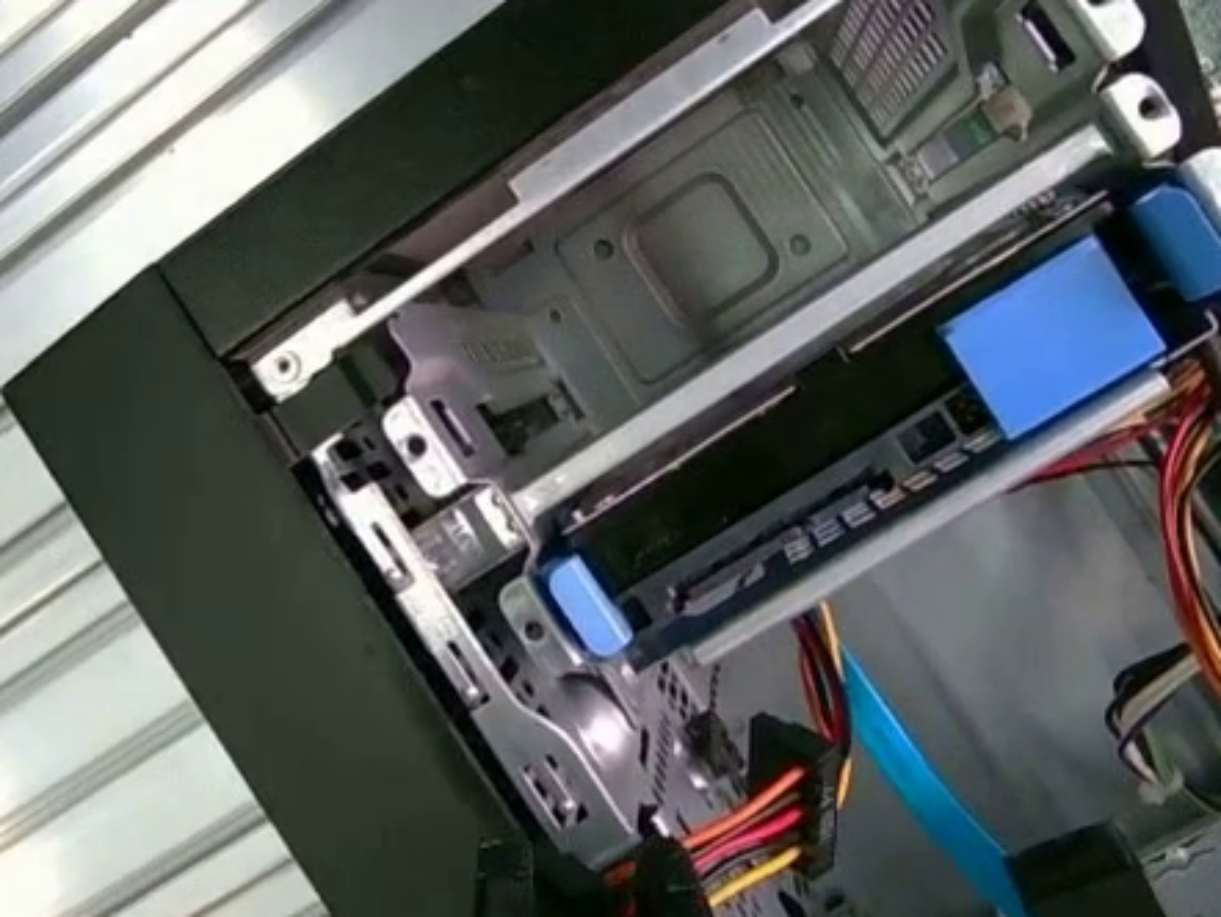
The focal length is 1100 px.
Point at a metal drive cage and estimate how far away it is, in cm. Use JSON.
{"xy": [680, 241], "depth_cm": 32.3}
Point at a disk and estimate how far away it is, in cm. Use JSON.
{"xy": [819, 545], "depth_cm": 17.8}
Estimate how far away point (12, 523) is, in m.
0.373
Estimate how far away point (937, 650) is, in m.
0.323
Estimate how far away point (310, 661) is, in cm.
17.2
